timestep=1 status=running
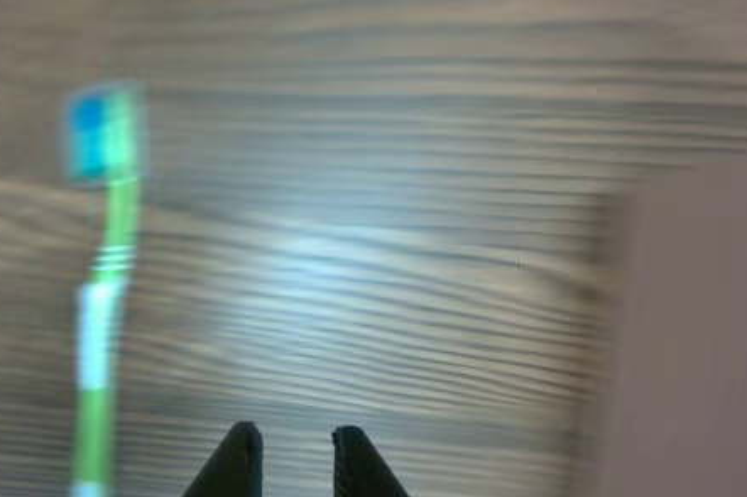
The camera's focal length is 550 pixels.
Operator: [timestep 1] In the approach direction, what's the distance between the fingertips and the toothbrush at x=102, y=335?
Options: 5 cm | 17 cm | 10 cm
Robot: 10 cm
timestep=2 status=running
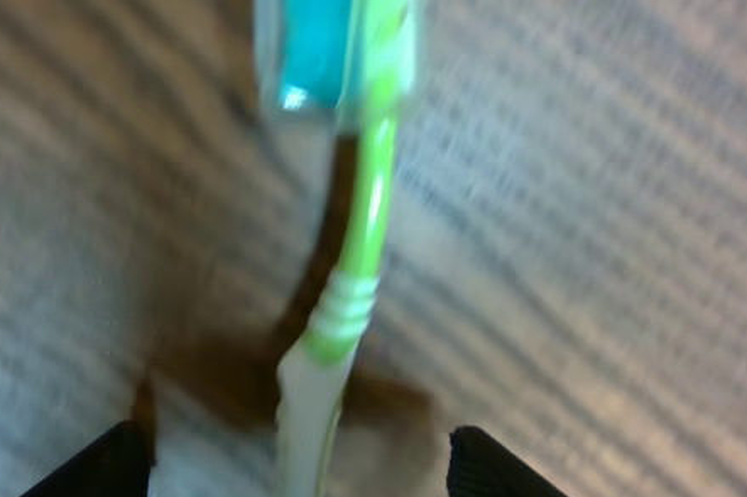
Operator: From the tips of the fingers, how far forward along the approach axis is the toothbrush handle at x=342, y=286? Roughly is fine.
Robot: 1 cm
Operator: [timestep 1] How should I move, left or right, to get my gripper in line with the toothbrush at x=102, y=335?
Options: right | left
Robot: left
